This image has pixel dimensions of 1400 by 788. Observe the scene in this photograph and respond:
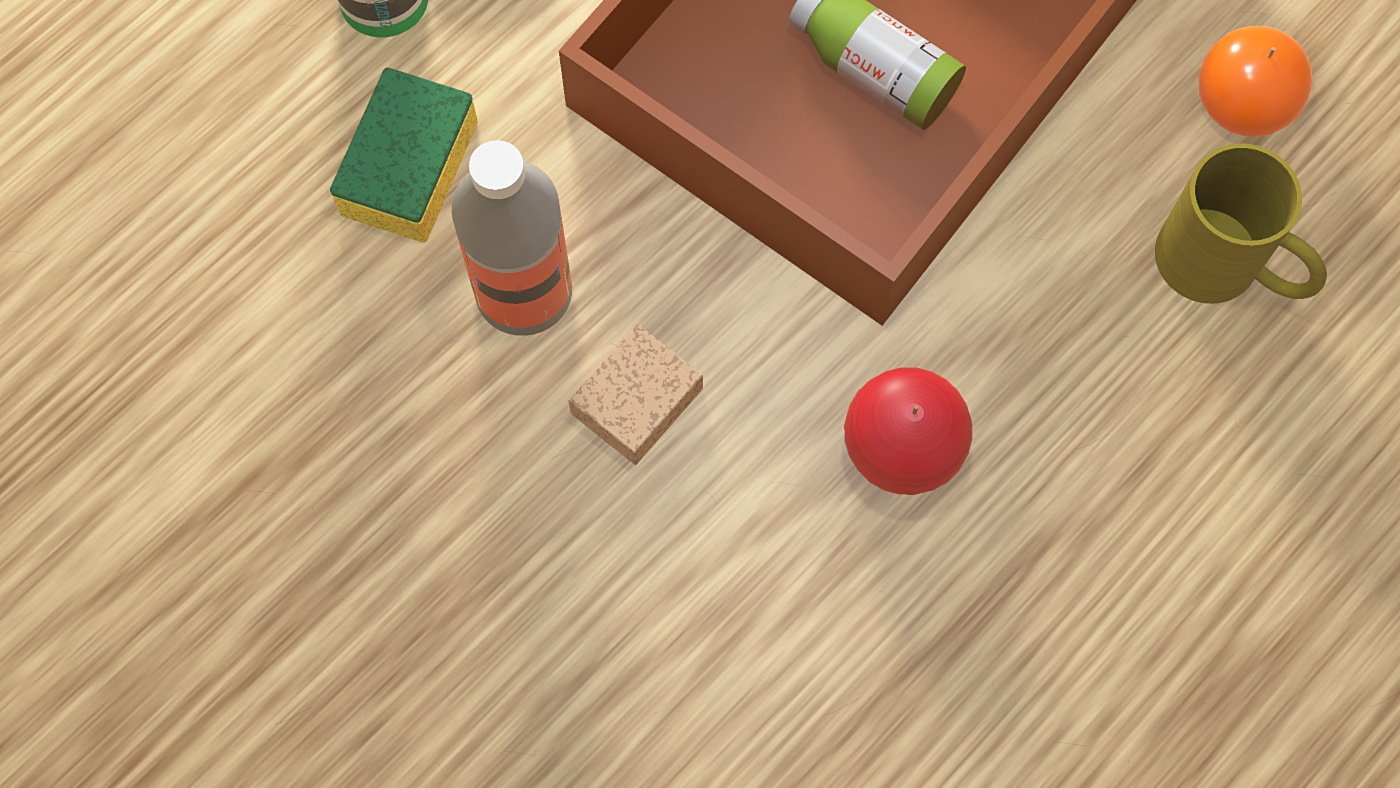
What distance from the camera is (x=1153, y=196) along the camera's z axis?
50.10 inches

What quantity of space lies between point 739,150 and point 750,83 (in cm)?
5.0

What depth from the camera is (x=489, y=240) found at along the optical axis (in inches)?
43.68

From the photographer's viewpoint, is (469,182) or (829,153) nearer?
(469,182)

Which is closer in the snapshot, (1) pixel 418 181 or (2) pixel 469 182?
(2) pixel 469 182

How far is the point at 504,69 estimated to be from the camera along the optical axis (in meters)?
1.301

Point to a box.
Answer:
(636,394)

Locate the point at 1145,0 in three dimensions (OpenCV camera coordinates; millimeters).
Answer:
(305, -269, 1320)

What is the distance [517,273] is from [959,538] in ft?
1.042

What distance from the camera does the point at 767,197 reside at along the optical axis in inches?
46.98

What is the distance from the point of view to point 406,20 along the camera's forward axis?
1.299m

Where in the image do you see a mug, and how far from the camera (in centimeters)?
[1240,210], 125.0 centimeters

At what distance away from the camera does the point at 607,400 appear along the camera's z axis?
47.06 inches

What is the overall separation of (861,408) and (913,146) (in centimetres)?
21.5

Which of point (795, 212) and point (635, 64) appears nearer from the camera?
point (795, 212)

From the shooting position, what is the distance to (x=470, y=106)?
1.257 m

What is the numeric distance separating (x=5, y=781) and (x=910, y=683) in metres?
0.542

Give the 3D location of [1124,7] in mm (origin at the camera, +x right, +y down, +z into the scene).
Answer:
(284, -258, 1291)

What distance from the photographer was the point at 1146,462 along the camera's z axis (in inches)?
47.75
